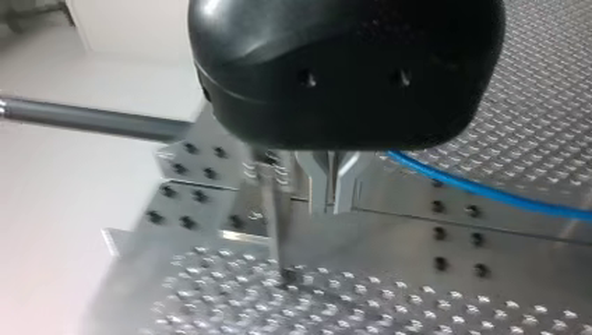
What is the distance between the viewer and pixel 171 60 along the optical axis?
1780 mm

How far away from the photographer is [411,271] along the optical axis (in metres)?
0.333

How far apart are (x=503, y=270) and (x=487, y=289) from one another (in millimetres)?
24

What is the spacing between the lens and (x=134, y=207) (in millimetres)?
1307

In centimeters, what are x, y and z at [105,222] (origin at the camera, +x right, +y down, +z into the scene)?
(-57.8, 13.6, 126.9)

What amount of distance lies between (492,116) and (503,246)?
0.177 meters

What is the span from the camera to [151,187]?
135.8 centimetres

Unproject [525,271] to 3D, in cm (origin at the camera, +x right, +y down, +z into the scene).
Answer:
(17.6, 7.4, 33.2)

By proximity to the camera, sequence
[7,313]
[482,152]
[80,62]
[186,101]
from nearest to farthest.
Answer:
[482,152] < [7,313] < [186,101] < [80,62]

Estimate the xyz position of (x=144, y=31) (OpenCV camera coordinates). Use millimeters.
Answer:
(-617, -580, 1699)

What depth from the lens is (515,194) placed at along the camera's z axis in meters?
0.388

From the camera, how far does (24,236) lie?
48.53 inches

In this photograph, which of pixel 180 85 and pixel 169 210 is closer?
pixel 169 210

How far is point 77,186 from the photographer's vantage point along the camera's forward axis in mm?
1365

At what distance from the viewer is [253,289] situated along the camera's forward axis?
322 mm

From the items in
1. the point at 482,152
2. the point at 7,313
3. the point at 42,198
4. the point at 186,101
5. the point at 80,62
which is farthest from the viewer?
the point at 80,62

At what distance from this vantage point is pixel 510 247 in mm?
348

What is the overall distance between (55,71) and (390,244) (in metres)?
1.865

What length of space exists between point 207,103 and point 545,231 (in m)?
0.358

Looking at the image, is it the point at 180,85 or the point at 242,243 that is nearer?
the point at 242,243

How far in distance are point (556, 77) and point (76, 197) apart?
131.1cm

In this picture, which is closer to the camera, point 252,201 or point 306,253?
point 306,253

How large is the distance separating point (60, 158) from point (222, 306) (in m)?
1.374
